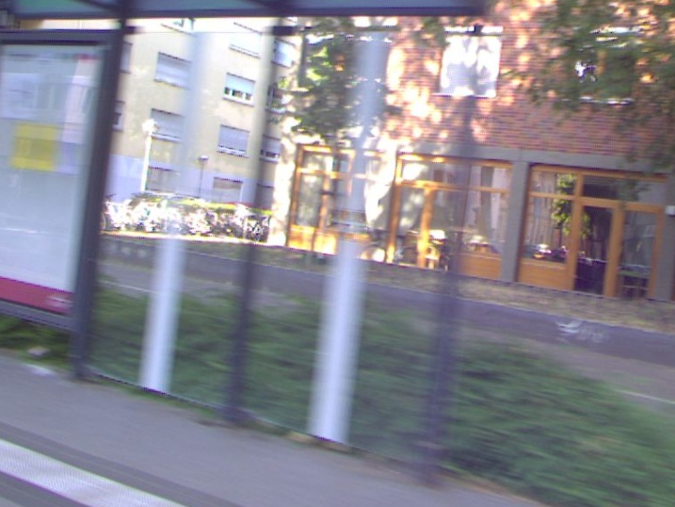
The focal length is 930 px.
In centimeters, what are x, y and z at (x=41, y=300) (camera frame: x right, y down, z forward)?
(-193, 29, 633)

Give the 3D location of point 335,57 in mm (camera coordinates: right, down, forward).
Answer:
(-2, -3484, 17266)

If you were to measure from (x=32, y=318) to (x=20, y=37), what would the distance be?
72.2 inches

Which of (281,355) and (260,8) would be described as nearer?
(260,8)

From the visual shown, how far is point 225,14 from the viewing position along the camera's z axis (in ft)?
17.9

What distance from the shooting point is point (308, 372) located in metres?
5.93

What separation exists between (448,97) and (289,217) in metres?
6.08

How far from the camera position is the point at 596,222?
30040 millimetres

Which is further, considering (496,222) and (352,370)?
(496,222)

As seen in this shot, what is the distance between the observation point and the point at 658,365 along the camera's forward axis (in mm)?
11566

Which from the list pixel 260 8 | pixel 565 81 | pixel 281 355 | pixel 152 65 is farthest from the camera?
pixel 152 65

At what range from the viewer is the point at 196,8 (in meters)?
5.62

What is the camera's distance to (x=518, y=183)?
23.1 meters

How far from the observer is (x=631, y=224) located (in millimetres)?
21753

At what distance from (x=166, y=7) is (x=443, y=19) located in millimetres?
1996

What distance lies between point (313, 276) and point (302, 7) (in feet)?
32.3

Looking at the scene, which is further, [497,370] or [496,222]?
[496,222]

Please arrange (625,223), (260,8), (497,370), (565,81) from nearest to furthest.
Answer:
(260,8), (497,370), (565,81), (625,223)

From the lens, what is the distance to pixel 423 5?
4.72 m

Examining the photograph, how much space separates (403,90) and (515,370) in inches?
796

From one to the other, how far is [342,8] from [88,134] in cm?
208

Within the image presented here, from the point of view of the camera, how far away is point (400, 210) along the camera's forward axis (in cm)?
2562

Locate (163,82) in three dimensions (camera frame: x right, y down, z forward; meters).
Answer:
(-8.64, -8.24, 47.52)
